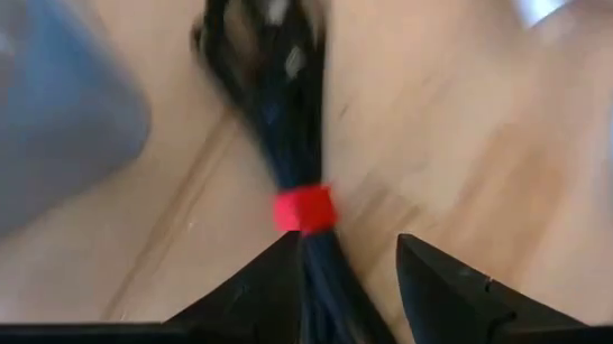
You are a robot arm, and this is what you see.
**Question:** please estimate depth for pixel column 37, row 87
(in millimetres)
**Answer:** 135 mm.

**Question:** Can you measure pixel column 129, row 298 to pixel column 37, row 87 (millimetres)?
**Answer:** 84 mm.

**Question:** Distance of pixel column 439, row 226 from camera < 260 mm? (yes/no)
**Answer:** Yes.

**Question:** How far is pixel column 442, row 205 to pixel column 107, row 113 (millimetres)?
**Answer:** 135 mm.

**Question:** I'd like the distance from the camera to pixel column 442, row 205. (in millimetres)
**Answer:** 147 mm.

**Question:** Has pixel column 129, row 298 got more than 97 mm of space between it and the camera? (yes/no)
**Answer:** Yes.

